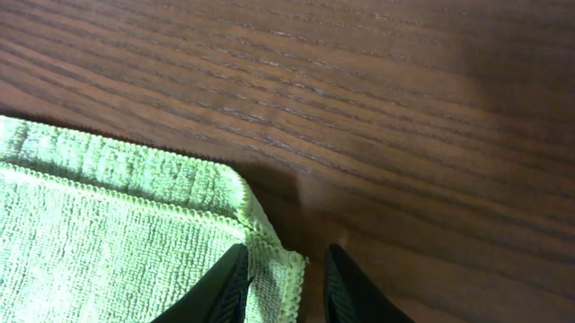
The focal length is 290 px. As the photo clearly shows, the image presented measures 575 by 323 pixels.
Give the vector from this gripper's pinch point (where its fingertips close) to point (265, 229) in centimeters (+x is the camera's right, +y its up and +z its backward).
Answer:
(-0.7, 1.0, -0.9)

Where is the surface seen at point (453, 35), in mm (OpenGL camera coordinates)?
(64, 48, -110)

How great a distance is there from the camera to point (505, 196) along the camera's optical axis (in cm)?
10.0

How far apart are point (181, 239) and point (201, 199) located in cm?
1.7

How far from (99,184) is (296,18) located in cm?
10.7

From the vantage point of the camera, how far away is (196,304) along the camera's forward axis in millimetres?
58

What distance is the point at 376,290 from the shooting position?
0.211 feet

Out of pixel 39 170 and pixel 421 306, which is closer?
pixel 421 306

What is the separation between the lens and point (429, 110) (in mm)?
108

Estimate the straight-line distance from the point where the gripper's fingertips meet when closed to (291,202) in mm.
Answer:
25

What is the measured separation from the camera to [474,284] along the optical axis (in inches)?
3.87

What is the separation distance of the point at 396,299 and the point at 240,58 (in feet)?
0.363

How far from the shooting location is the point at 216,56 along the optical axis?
0.409ft

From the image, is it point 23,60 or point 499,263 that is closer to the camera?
point 499,263

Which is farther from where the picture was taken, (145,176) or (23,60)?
(23,60)

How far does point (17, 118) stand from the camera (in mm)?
136

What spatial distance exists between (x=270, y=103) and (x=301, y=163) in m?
0.028

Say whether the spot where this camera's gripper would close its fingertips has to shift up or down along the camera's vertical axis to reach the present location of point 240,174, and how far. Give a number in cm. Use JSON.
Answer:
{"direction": "up", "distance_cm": 2.9}

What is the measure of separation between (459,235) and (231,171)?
0.085 meters

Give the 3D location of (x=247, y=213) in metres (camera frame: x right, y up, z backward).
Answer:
(-0.014, -0.019, -0.106)

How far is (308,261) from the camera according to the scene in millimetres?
107

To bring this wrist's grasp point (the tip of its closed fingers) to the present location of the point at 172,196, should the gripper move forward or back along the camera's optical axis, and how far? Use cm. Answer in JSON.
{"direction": "forward", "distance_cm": 1.9}

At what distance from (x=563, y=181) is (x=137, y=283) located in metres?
0.156

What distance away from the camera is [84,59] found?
13.5 centimetres

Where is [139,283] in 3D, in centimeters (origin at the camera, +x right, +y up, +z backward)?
(-5.5, -4.7, -11.0)
